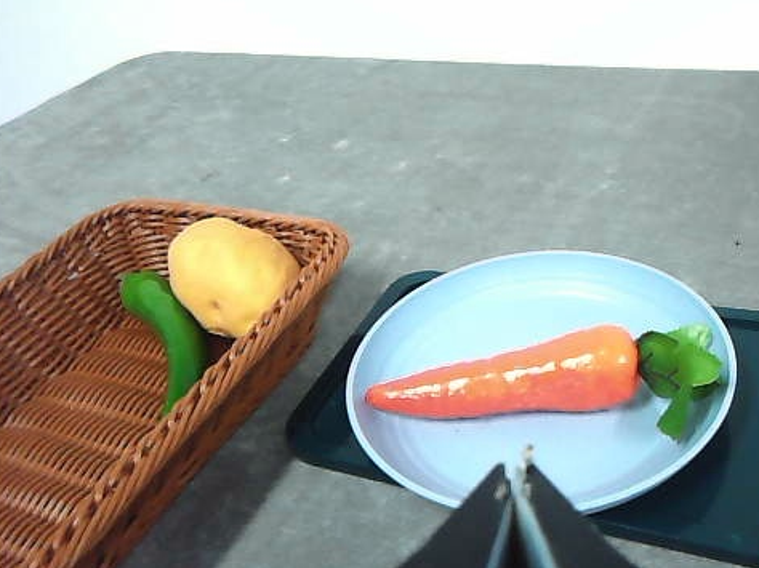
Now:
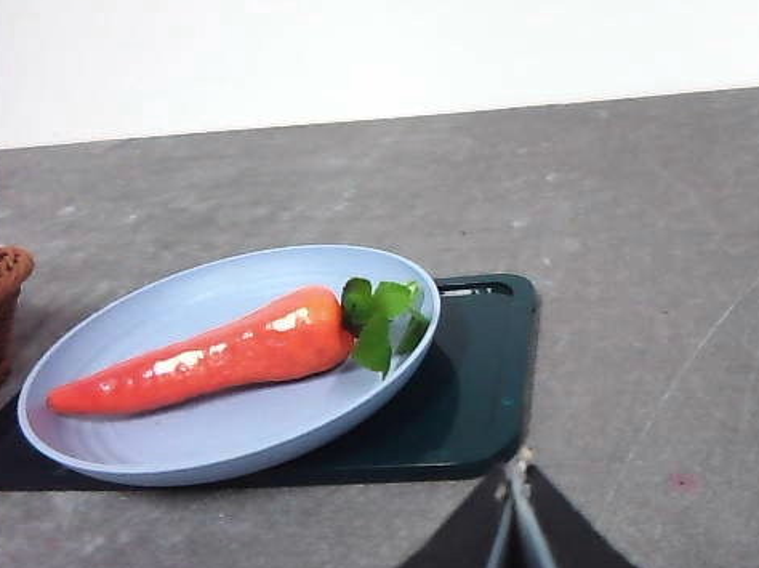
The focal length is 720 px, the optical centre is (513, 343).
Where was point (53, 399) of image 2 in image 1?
[373, 394]
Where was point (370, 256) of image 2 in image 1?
[655, 280]
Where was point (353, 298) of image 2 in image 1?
[651, 347]
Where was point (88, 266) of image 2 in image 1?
[369, 219]
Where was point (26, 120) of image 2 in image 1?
[297, 31]
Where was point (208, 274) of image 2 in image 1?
[495, 270]
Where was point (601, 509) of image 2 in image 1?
out of view
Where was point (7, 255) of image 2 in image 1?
[327, 234]
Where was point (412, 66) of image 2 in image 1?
[688, 16]
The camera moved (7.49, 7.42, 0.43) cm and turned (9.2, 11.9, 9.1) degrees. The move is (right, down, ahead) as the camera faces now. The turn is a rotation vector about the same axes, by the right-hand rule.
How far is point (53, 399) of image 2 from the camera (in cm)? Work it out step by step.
Same point in image 1: (373, 394)
Lens distortion: small
Corrected for the turn = (373, 394) rotated by (-9.2, -11.9, -9.1) degrees = (223, 556)
Disparity in x = 223 − 53 = 170 px
Pixels from centre = 223 − 513 = -290 px
Depth = (focal length × move right − pixels from centre × move ahead) / disparity = (720 × 7.49 − (-290) × 0.43) / 170 = (5392.8 − (-124.7)) / 170 = 5517.5 / 170 = 32.5 cm
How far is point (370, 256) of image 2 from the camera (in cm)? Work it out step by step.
Same point in image 1: (655, 280)
Lens distortion: small
Corrected for the turn = (655, 280) rotated by (-9.2, -11.9, -9.1) degrees = (501, 386)
Disparity in x = 501 − 370 = 131 px
Pixels from centre = 501 − 513 = -12 px
Depth = (focal length × move right − pixels from centre × move ahead) / disparity = (720 × 7.49 − (-12) × 0.43) / 131 = (5392.8 − (-5.16)) / 131 = 5397.96 / 131 = 41.2 cm
